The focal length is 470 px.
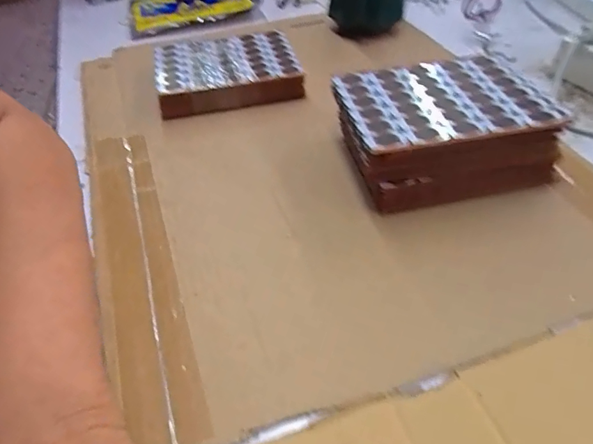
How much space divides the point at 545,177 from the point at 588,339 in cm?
13.7

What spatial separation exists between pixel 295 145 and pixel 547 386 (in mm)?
289

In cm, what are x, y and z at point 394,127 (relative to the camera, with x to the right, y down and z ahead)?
(7.2, -7.0, 34.5)

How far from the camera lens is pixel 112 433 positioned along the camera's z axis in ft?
0.680

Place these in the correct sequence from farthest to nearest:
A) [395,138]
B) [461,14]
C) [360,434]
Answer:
[461,14] → [395,138] → [360,434]

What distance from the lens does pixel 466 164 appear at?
35.0 cm

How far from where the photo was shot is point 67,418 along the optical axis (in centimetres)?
20.0

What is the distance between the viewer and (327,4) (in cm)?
70.1

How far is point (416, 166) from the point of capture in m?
0.338

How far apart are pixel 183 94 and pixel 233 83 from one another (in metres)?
0.051

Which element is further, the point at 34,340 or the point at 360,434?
the point at 360,434

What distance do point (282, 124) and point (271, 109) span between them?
0.028m

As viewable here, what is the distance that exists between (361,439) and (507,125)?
23.9 cm

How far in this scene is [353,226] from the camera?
0.382 metres

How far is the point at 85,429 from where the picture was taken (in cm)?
20.2

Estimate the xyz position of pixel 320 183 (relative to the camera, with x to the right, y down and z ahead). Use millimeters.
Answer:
(21, -33, 402)

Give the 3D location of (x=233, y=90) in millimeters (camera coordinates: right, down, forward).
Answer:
(-62, -131, 464)

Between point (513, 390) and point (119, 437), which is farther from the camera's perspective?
point (513, 390)

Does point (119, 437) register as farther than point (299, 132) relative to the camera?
No

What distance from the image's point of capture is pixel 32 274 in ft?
0.795

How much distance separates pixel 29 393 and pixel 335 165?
0.290 metres

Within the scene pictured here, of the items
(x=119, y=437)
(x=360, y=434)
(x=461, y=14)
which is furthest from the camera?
(x=461, y=14)

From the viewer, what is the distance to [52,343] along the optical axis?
0.218 metres
